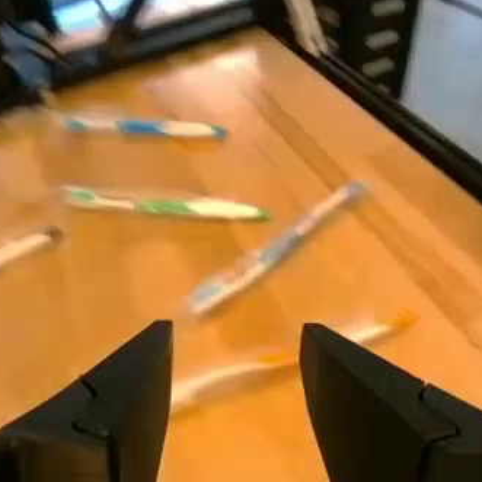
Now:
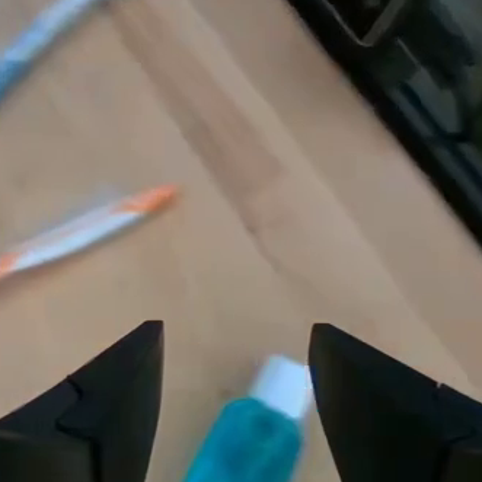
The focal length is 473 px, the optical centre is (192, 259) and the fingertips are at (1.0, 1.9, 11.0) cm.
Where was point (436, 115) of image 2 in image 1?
out of view
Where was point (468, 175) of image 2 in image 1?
out of view
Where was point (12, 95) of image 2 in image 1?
[293, 254]
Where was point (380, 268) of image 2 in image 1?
out of view
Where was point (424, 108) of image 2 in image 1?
out of view
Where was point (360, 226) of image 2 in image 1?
out of view
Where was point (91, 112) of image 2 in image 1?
[346, 266]
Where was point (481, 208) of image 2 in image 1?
out of view
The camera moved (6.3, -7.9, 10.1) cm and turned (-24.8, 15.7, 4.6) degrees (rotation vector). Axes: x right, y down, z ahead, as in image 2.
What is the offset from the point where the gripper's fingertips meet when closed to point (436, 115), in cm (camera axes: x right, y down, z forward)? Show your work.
In image 1: out of view, so can't triangulate
Depth ≈ 23.4 cm
Right of the camera = (x - centre x) × depth / focal length = (436 - 192) × 23.4 / 473 = 12.1 cm
Down from the camera = (y - centre y) × depth / focal length = (115 - 259) × 23.4 / 473 = -7.1 cm
Offset = (right, down, depth) - fingertips = (12.1, -7.1, 23.4) - (1.0, 1.9, 11.0) = (11.1, -9.0, 12.4) cm
If I closed now, would that point be between the fingertips? no
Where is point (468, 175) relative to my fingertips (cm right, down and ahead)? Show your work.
In image 1: out of view, so can't triangulate
Depth ≈ 22.9 cm
Right of the camera = (x - centre x) × depth / focal length = (468 - 192) × 22.9 / 473 = 13.4 cm
Down from the camera = (y - centre y) × depth / focal length = (175 - 259) × 22.9 / 473 = -4.1 cm
Offset = (right, down, depth) - fingertips = (13.4, -4.1, 22.9) - (1.0, 1.9, 11.0) = (12.4, -6.0, 11.9) cm
If I closed now, would that point be between the fingertips? no
